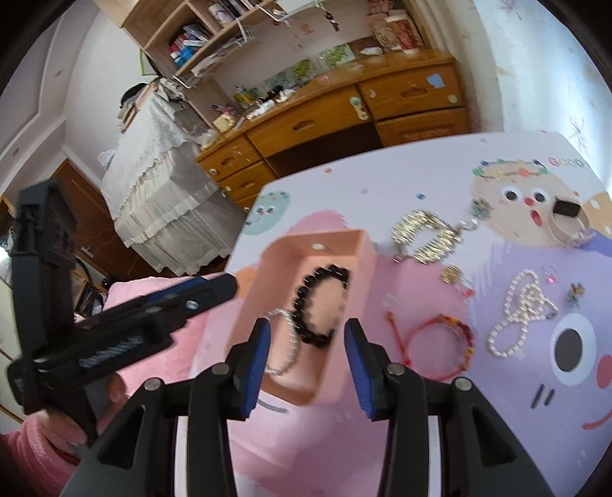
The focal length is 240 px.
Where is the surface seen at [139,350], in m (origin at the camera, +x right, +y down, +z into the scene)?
(-0.072, 0.037, 0.077)

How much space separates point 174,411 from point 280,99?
95.4 cm

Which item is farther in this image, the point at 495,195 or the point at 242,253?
the point at 242,253

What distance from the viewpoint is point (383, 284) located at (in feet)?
0.781

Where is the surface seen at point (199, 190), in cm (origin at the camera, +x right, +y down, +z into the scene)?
(-57.7, -39.4, 112.6)

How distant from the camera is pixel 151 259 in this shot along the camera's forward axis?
197.7 centimetres

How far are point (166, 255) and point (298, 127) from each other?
61.02 inches

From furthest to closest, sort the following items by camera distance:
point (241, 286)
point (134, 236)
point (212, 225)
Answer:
point (134, 236)
point (212, 225)
point (241, 286)

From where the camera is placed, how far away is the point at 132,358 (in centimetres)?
7.4

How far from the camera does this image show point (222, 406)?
0.062m

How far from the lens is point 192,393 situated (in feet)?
0.200

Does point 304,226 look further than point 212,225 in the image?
No

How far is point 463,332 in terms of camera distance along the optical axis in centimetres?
16.7

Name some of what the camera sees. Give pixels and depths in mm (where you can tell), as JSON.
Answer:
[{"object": "black block", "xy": [570, 221]}, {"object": "gold bracelet", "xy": [428, 236]}, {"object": "pearl necklace", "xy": [520, 314]}, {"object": "red cord bracelet", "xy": [440, 344]}, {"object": "silver bead bracelet", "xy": [287, 344]}, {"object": "gold coin charm", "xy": [451, 275], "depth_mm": 199}]

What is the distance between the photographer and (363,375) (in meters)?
0.078

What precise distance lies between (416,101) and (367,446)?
33.16 inches

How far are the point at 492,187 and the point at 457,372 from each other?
0.228 meters

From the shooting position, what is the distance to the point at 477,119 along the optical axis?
1.573ft
